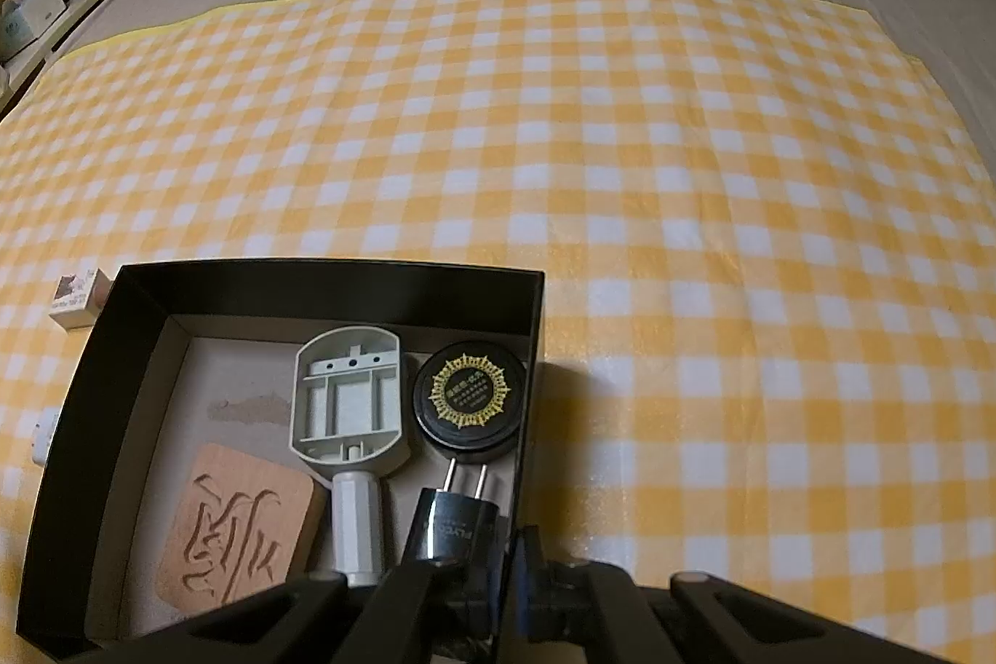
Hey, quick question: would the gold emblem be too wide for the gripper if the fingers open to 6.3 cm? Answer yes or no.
No.

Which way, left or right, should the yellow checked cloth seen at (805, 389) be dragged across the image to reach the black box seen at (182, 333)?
Left.

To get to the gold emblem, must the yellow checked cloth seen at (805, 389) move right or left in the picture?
Left.

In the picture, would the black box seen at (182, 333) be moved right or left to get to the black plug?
Right.

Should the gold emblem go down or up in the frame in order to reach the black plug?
Down.

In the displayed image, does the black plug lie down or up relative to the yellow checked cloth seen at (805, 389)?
Down.

